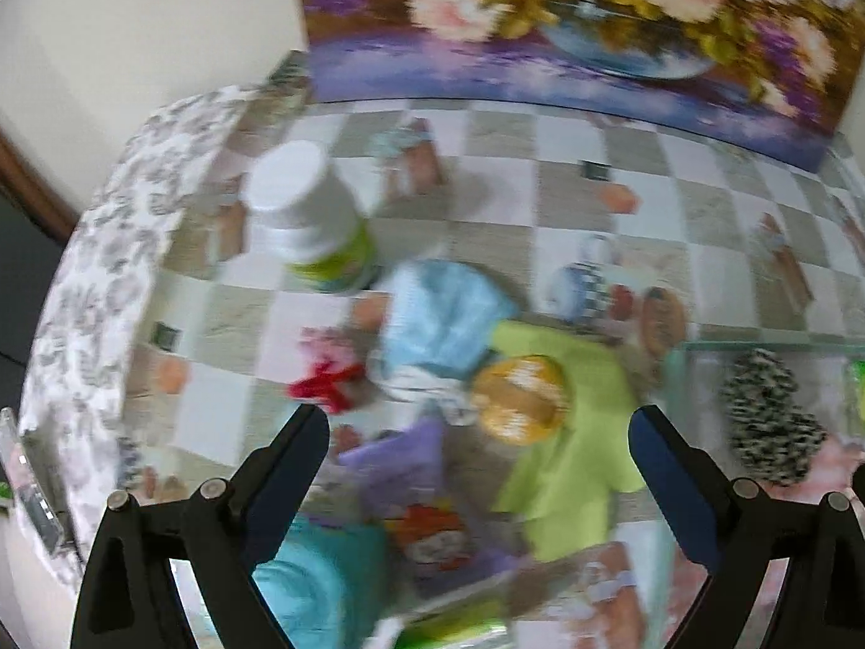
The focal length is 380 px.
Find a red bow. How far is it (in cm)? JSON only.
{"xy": [322, 384], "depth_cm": 21.5}
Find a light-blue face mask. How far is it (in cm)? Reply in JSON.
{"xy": [443, 320], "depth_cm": 22.8}
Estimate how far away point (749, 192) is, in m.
0.291
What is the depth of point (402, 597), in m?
0.178
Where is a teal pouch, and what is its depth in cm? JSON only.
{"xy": [322, 589], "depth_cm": 11.0}
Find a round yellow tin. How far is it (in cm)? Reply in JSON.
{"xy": [519, 392], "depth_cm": 21.1}
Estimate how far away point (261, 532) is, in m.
0.063
